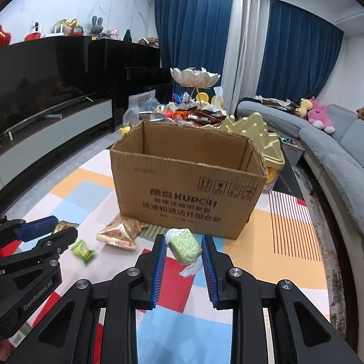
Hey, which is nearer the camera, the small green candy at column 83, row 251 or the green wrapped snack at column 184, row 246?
The green wrapped snack
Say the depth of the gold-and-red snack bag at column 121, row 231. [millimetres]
About 262 millimetres
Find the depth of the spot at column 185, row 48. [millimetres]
About 2058 millimetres
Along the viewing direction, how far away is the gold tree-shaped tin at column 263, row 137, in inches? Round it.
About 15 inches
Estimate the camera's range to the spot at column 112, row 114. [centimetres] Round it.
About 164 centimetres
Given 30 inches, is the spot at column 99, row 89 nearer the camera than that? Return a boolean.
False
